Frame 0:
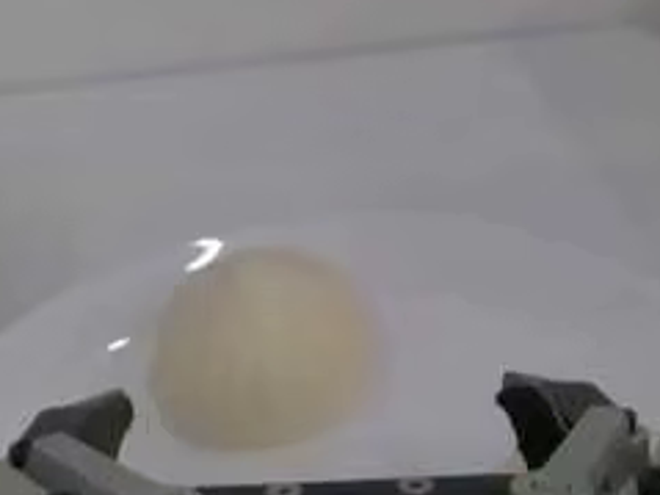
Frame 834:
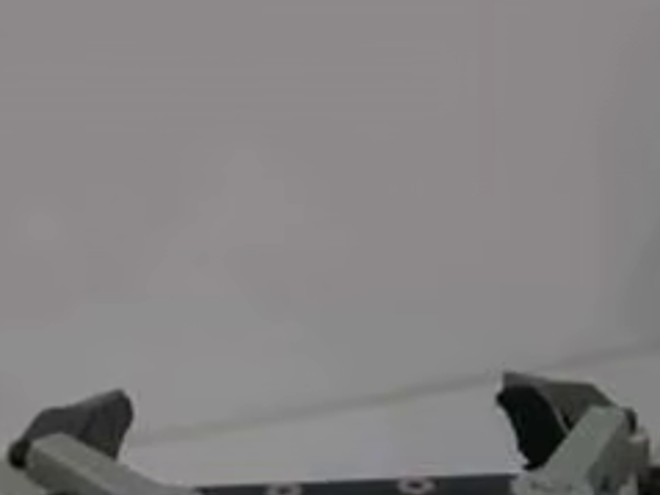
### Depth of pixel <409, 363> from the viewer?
About 73.3 cm

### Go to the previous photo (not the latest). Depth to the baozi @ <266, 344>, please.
About 34.4 cm

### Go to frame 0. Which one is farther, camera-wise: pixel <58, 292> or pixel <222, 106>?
Pixel <222, 106>

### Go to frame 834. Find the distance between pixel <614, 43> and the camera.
About 69.3 cm

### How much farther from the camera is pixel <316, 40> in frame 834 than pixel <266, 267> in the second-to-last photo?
29.1 cm

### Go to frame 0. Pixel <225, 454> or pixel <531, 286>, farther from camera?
Pixel <531, 286>

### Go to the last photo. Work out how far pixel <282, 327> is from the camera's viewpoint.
About 71.1 cm

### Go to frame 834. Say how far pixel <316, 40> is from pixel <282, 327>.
About 22.0 cm

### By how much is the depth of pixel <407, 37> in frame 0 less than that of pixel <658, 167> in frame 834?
11.1 cm

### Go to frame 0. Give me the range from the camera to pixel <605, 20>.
About 63.7 cm

